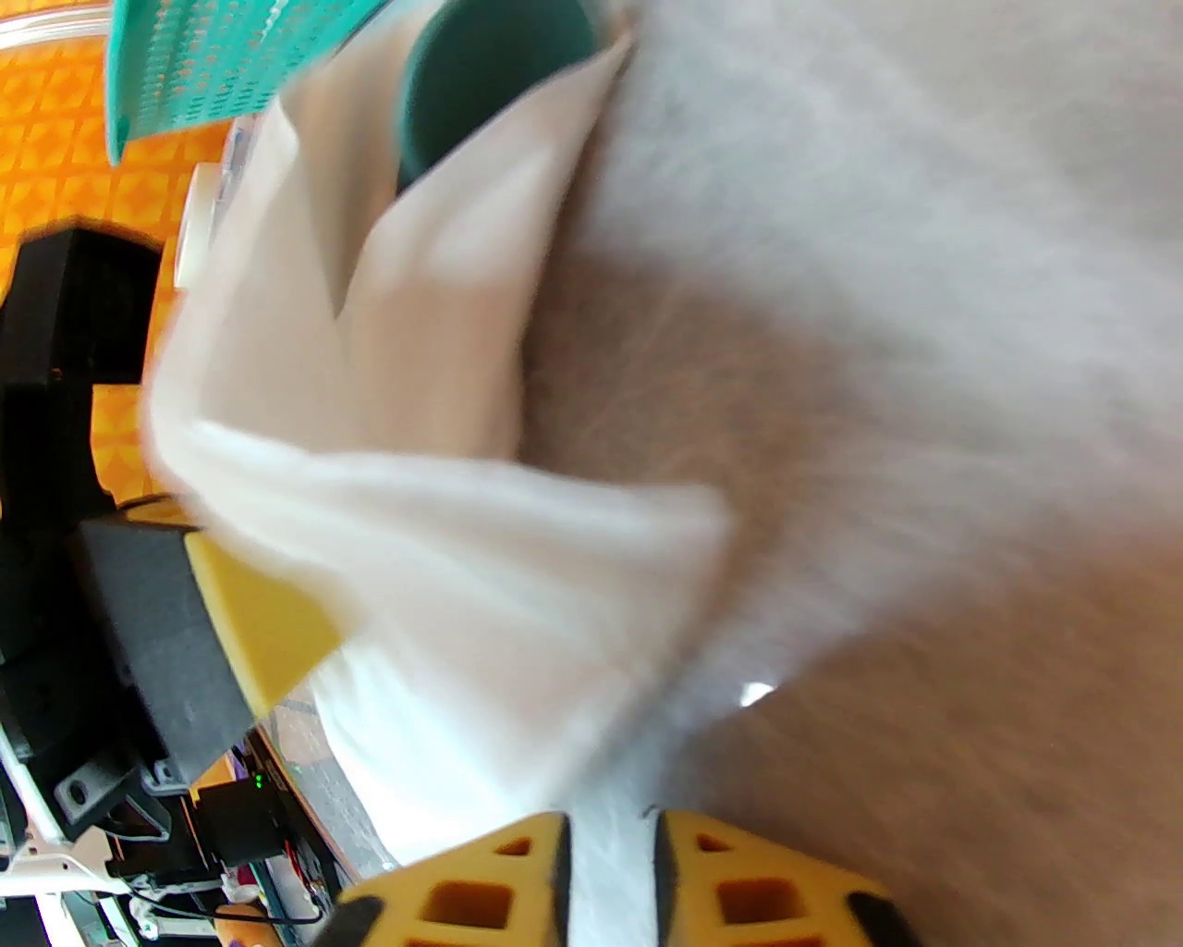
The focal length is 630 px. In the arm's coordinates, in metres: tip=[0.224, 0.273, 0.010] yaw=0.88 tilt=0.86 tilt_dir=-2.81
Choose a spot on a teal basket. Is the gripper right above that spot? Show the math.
Teal basket: pixel (199, 70)
Where the gripper would land: (654, 797)
Error right in the picture ≈ -0.178 m
Error up in the picture ≈ 0.229 m
Picture right, in the arm's axes = (cos(yaw), sin(yaw)) = (cos(0.88), sin(0.88)) = (0.637, 0.771)
Picture up, in the arm's axes = (-sin(yaw), cos(yaw)) = (-0.771, 0.637)
Move = error right × picture right + error up × picture up = -0.178 × (0.637, 0.771) + 0.229 × (-0.771, 0.637) = (-0.290, 0.009) m
Target = tip + move = (0.224, 0.273) + (-0.290, 0.009) = (-0.066, 0.282) m
Length of the move = √((-0.290)² + 0.009²) = 0.290 m
Lined up (within 0.02 m)? 0.290 ≥ 0.02, so no
